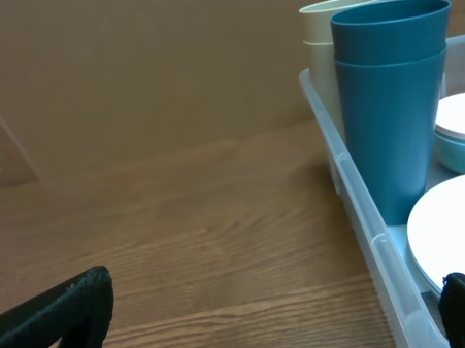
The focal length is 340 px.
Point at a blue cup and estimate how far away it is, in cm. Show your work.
Location: (389, 32)
Endpoints: (333, 39), (447, 25)
Span in pixels = √((447 - 333)² + (39 - 25)²) = 115 px
True span ≈ 8.3 cm
Distance = focal length · true span / span in pixels = 340 · 8.3 / 115 = 24.5 cm
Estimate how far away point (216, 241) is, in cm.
38.1
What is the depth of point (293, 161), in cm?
50.5
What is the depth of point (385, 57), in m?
0.24
